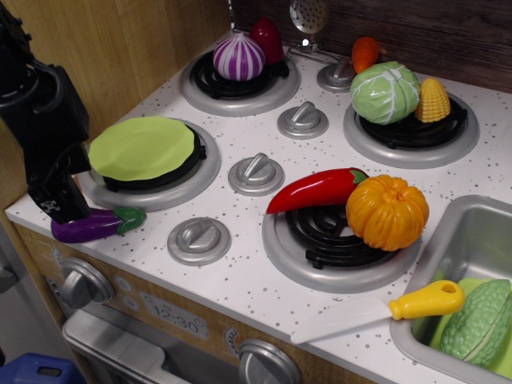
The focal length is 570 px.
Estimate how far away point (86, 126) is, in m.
0.409
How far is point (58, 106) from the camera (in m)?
0.382
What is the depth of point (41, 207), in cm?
41.0
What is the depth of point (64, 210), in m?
0.429
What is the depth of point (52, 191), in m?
0.400
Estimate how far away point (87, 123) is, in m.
0.413
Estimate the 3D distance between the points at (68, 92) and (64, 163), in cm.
9.9
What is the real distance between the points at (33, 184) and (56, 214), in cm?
5.3
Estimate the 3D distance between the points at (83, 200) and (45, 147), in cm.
4.8
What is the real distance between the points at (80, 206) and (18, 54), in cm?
11.3
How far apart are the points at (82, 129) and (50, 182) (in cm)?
4.3
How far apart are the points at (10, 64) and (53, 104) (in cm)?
3.5
